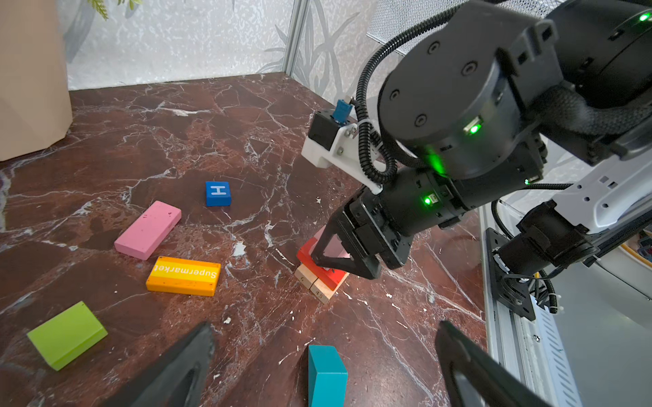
Q1. Which way, left or right, should the pale pink block @ (148, 231) be dragged across the image to reach the blue cube @ (327, 370)?
A1. Right

Q2. Horizontally in the image, which side of the orange block @ (177, 276) is the gripper on?
A2. Right

Q3. Which way in the image, up or down, should the robot move the pale pink block @ (148, 231) to put it at the blue cube @ (327, 370)?
A3. Down

Q4. Toward the blue cube @ (327, 370), does the orange block @ (177, 276) need to move up or down in the image?
A4. Down

